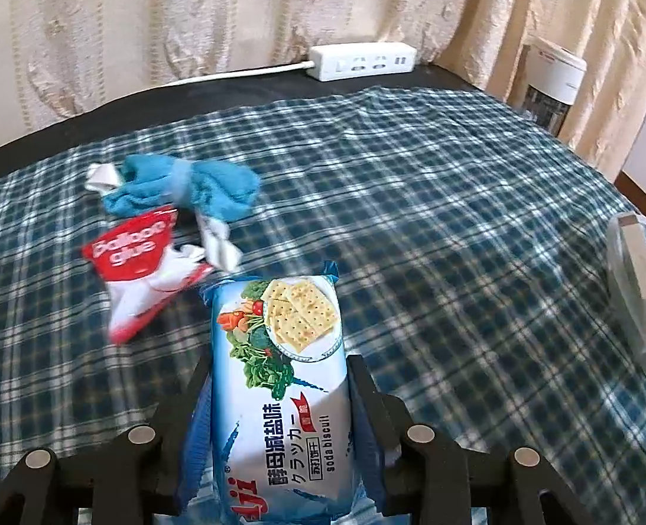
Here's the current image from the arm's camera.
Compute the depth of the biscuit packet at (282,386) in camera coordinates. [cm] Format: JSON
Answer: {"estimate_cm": 10.1}
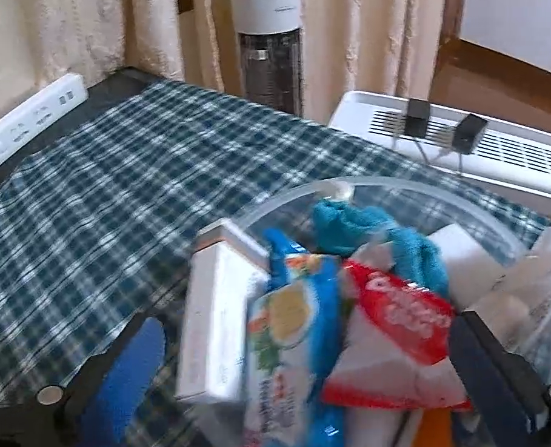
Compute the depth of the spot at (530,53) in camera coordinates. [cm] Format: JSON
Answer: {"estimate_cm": 184.3}
